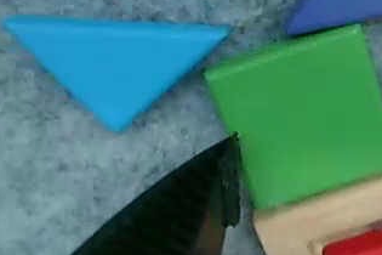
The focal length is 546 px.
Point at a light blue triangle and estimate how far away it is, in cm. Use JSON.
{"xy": [118, 62], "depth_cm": 11.7}
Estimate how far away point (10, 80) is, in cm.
13.0
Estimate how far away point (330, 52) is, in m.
0.117
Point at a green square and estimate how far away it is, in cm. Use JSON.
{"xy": [299, 115], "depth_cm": 12.2}
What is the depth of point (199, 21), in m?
0.125
